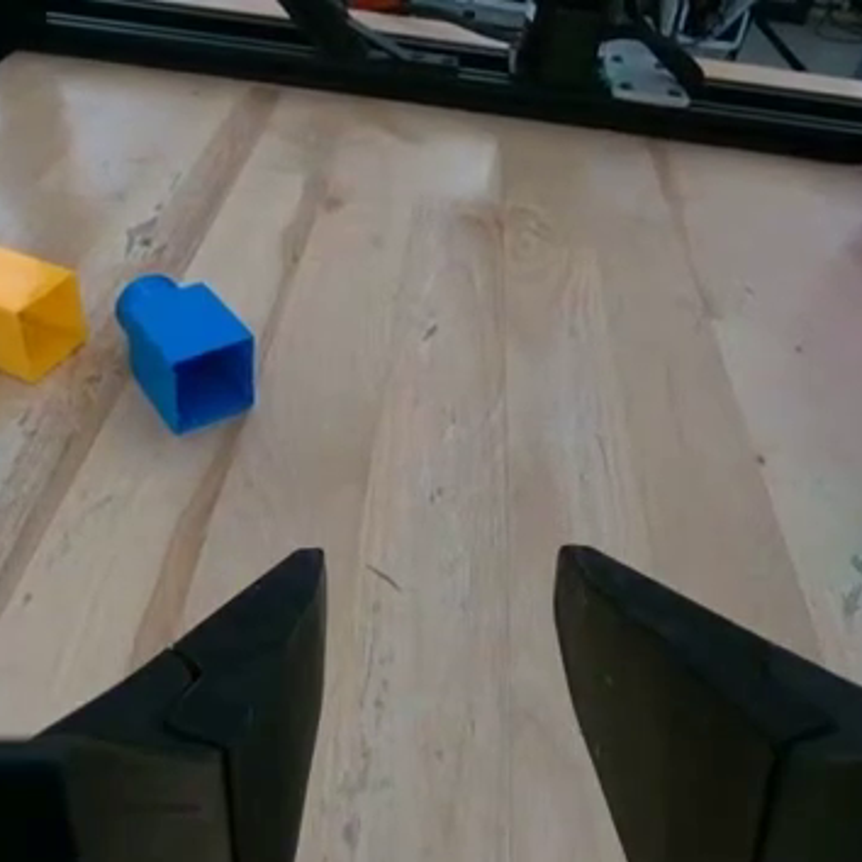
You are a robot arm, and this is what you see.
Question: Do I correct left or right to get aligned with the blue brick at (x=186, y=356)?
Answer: left

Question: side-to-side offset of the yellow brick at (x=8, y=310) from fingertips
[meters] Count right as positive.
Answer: -0.130

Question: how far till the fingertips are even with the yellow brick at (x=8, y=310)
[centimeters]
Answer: 16.8

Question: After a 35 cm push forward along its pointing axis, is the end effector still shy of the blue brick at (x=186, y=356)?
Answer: No.

